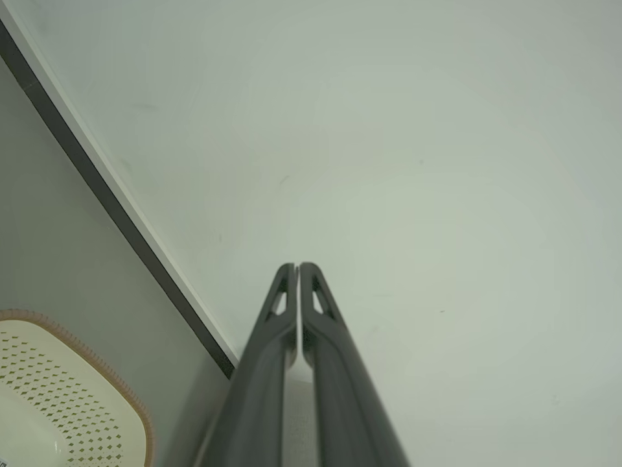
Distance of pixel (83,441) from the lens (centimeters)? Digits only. 40.6
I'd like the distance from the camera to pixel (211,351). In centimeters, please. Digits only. 82.5
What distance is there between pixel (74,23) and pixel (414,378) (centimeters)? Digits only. 104.0
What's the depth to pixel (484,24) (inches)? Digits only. 18.3
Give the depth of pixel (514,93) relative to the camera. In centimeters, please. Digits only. 50.6
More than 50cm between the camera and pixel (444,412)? Yes.
